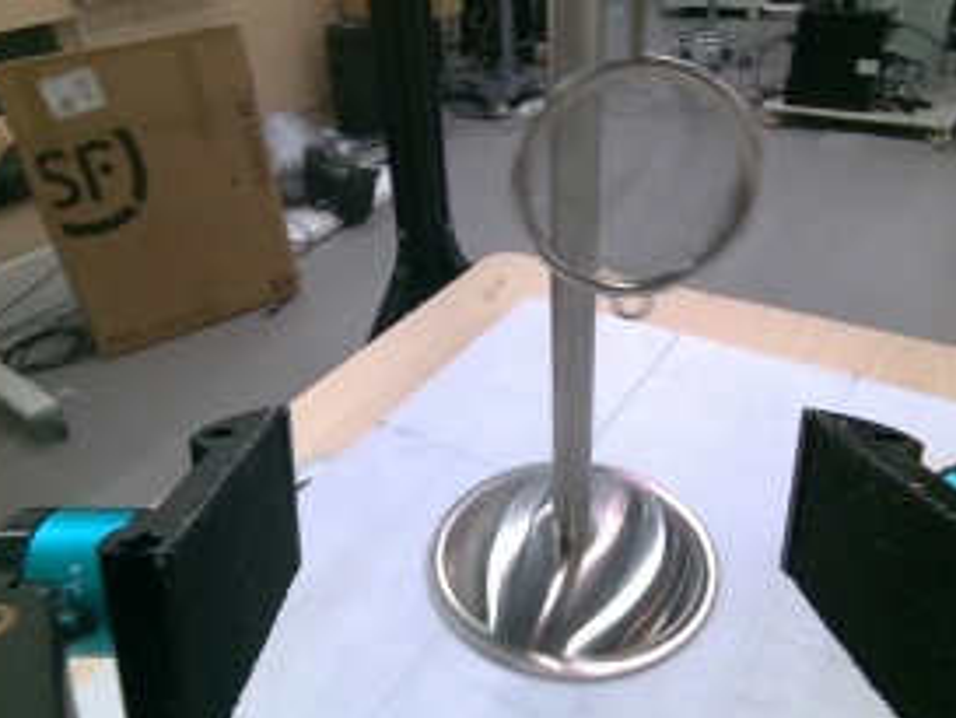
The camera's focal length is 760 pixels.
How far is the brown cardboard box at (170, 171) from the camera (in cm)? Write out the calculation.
Physical size ≈ 49.4 cm
Edges: (43, 214), (263, 141)
Apparent size = √((263 - 43)² + (214 - 141)²) = 232 px
Depth = focal length × physical size / apparent size = 760 × 49.4 / 232 = 161.8 cm
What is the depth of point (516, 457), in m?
0.465
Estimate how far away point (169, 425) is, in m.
1.568
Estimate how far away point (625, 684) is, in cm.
33.5
